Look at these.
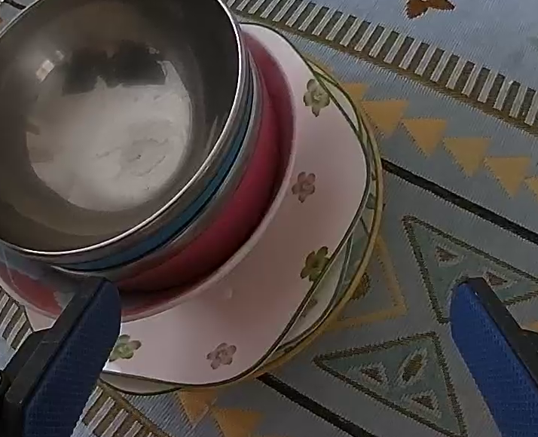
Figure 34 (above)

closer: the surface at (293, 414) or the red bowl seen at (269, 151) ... the red bowl seen at (269, 151)
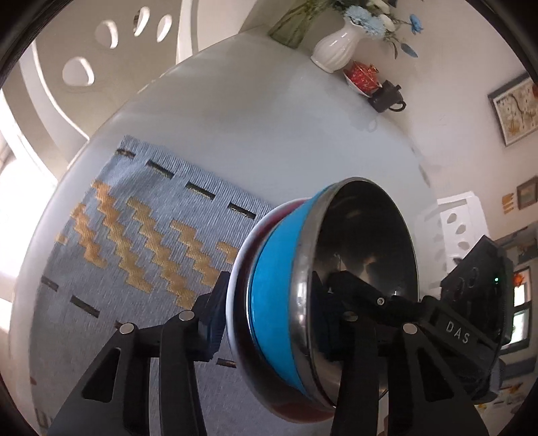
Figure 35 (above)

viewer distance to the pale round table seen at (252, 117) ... 8.8 inches
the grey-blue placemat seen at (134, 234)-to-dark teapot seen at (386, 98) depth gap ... 12.3 inches
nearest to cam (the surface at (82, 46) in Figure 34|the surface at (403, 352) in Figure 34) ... the surface at (82, 46) in Figure 34
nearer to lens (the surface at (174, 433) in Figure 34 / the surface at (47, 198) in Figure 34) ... the surface at (47, 198) in Figure 34
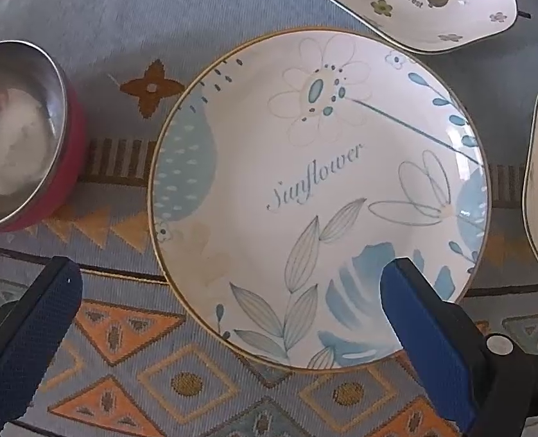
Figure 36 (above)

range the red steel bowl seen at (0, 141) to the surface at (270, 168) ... 7.0 inches
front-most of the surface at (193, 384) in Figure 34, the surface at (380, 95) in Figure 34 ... the surface at (193, 384) in Figure 34
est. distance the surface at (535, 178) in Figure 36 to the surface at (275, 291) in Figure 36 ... 7.2 inches
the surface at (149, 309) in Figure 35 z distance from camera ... 4.7 inches
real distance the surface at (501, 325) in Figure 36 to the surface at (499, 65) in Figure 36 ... 7.5 inches
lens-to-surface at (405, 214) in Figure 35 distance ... 13.4 inches
